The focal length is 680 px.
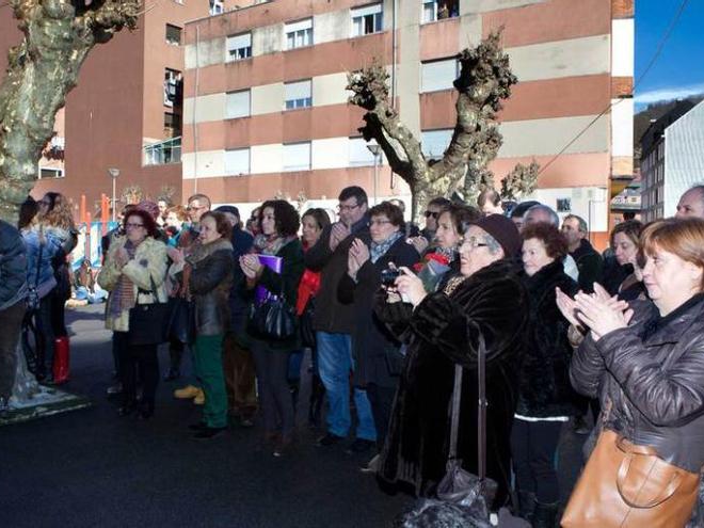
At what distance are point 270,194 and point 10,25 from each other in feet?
90.5

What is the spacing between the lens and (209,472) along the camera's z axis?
5053mm

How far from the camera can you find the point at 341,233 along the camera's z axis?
554cm

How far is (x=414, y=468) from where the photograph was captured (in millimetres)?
3380

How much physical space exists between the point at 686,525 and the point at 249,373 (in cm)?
455

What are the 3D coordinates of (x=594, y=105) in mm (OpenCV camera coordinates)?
(9165, -6002, 25758)

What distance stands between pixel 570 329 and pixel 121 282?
4.19m

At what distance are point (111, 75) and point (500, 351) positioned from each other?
41253 millimetres

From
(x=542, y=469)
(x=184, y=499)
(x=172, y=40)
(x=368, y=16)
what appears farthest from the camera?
(x=172, y=40)

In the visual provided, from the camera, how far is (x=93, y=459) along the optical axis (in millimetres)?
5277

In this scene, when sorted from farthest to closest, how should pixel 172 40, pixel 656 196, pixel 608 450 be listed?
pixel 656 196 → pixel 172 40 → pixel 608 450

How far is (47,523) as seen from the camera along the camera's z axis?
413 centimetres

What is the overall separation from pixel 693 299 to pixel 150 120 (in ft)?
129

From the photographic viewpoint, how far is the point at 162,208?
10371 millimetres

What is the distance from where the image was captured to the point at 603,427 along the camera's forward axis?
2552mm

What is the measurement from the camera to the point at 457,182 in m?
13.8

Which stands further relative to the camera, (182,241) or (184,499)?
(182,241)

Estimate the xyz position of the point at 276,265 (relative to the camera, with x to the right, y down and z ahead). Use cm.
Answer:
(-60, 1, 548)

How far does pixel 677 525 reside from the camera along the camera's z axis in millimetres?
2294

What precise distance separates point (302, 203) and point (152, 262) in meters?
25.4

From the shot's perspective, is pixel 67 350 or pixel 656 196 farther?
pixel 656 196

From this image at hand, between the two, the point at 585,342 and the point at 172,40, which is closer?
the point at 585,342

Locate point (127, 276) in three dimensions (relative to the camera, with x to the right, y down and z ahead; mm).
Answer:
(-1998, 114, 6113)
